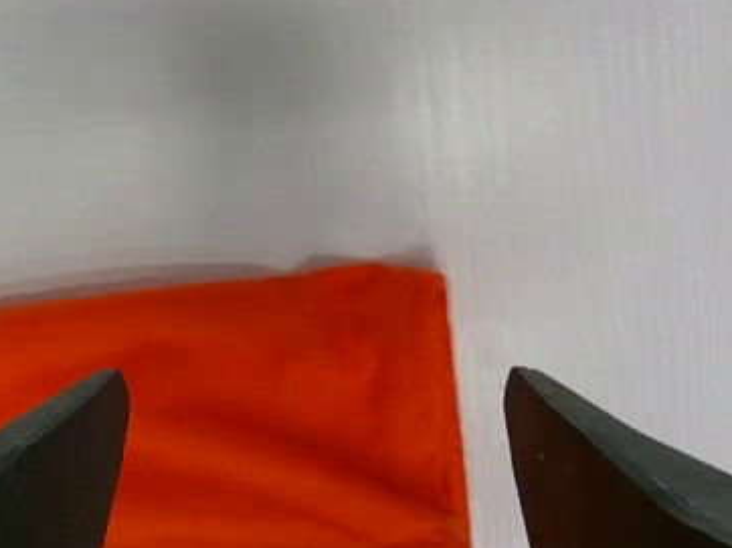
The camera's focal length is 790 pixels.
Relative to the camera, is the spot at [13, 518] farther off than the spot at [710, 237]? Write 1 for yes and 0 for no.
0
How far from the camera would you say the spot at [304, 227] is?
It's 0.276 metres away.
Estimate depth: the spot at [144, 106].
About 0.264 metres.
Find the distance between the spot at [290, 166] and the camera.
Roughly 0.270 metres from the viewpoint.
So how far is the spot at [304, 227] from the spot at [290, 166]?
Somewhere around 0.022 metres.
Does the spot at [415, 172] fall at a range of less than 0.11 metres from the camera? Write 1 for yes and 0 for no.
0
Along the viewing direction, how far away is the spot at [712, 81]?
0.280 metres.
How much distance lies between the spot at [712, 81] and the spot at [710, 237], point to point?
~0.055 metres
